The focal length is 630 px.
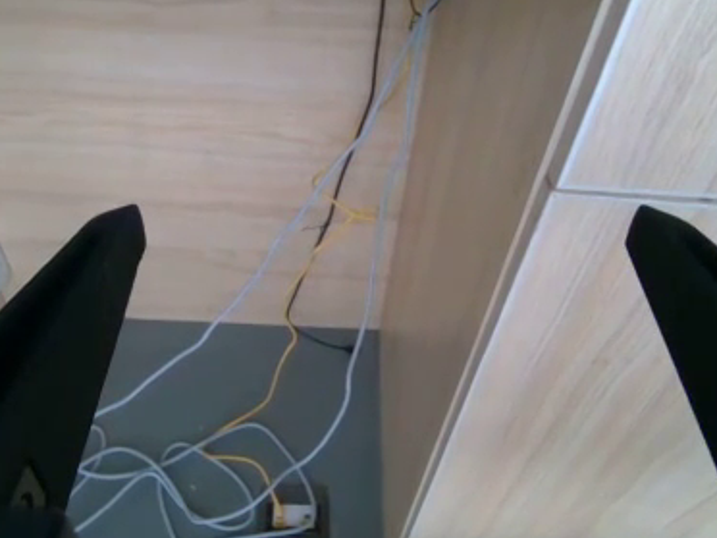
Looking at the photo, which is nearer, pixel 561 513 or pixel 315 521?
pixel 561 513

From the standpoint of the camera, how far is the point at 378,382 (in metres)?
1.208

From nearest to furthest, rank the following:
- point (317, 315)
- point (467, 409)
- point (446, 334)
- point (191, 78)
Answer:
1. point (467, 409)
2. point (446, 334)
3. point (191, 78)
4. point (317, 315)

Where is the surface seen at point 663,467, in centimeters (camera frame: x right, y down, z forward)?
(30.6, 19.9, 65.0)

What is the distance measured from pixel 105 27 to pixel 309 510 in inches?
31.28

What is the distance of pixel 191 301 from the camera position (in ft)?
4.071

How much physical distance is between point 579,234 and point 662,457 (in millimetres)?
349

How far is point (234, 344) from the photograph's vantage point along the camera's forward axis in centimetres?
124.4

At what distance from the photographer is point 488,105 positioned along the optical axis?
52.3 centimetres

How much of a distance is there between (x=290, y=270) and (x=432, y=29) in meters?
0.530

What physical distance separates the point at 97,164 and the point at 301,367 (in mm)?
515

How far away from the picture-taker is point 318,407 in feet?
3.854

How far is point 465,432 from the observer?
23.68 inches

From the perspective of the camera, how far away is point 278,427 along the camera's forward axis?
1.150 m

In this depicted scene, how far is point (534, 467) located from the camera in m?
0.654

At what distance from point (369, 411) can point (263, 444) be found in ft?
0.648

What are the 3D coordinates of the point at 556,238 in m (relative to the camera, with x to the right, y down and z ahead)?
(0.125, -0.019, 0.406)

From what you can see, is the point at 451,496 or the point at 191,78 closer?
the point at 451,496

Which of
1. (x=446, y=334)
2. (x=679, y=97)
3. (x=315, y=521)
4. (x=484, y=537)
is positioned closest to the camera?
(x=679, y=97)

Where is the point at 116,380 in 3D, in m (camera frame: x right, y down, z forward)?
(-0.452, 0.211, 1.205)

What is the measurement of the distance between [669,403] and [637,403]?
28mm

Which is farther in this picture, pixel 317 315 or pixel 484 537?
pixel 317 315

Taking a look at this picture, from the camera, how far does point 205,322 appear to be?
1279 millimetres
